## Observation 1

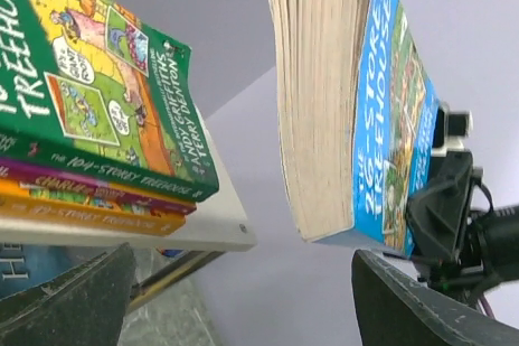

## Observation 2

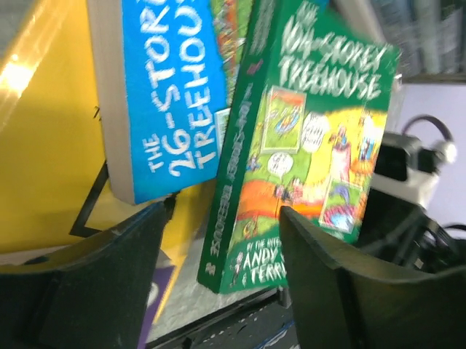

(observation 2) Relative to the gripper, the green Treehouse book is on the right.
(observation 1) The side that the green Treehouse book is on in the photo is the left.
